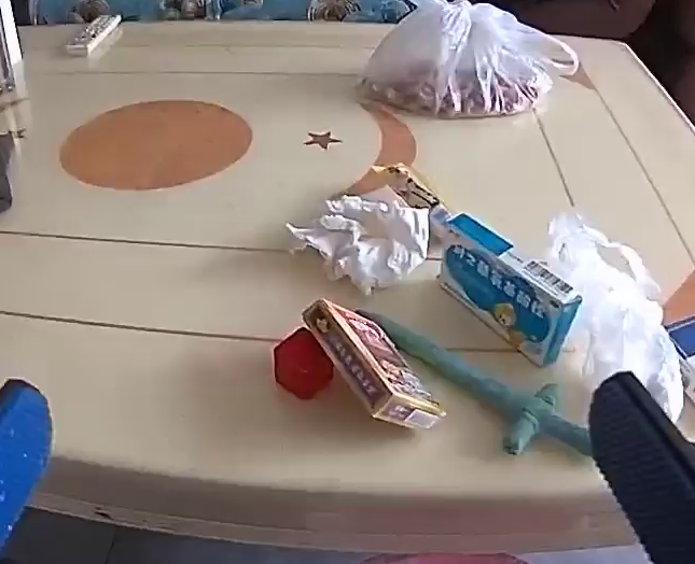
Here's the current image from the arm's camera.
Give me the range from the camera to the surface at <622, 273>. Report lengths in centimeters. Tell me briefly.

Estimated at 45.6 centimetres.

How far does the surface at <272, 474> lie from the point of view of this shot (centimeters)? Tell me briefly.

38.3 centimetres or so.

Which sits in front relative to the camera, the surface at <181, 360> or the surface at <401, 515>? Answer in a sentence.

That would be the surface at <401, 515>.

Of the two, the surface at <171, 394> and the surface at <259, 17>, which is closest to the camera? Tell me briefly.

Looks like the surface at <171, 394>.

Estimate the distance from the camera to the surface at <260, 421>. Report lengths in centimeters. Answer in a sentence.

I'd estimate 41.2 centimetres.

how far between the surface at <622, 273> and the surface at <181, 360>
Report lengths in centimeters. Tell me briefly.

~32.0 centimetres

